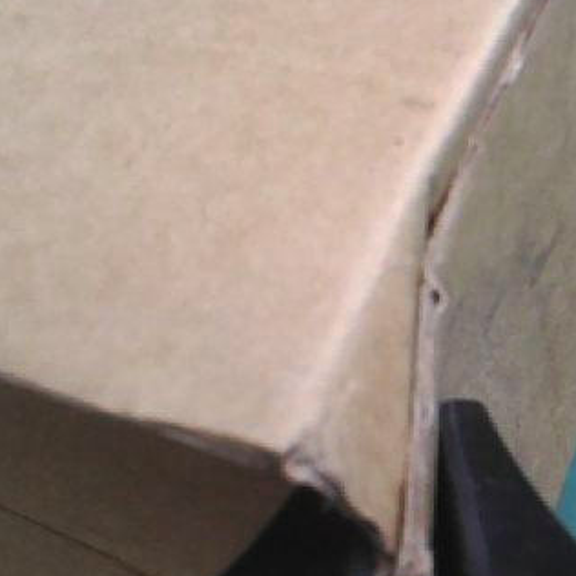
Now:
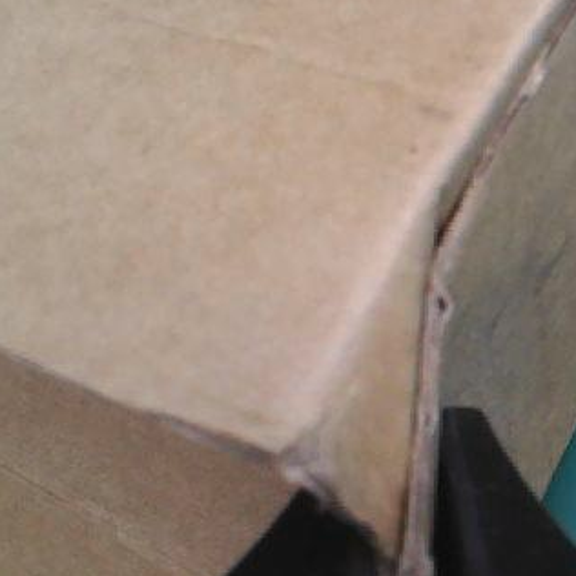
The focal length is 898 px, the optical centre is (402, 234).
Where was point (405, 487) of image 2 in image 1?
moved
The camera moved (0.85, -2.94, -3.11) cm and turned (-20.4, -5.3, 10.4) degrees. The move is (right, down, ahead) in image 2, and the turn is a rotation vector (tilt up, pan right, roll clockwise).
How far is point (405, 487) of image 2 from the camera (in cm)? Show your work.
In image 1: it moved, so can't triangulate
Depth ≈ 9.9 cm
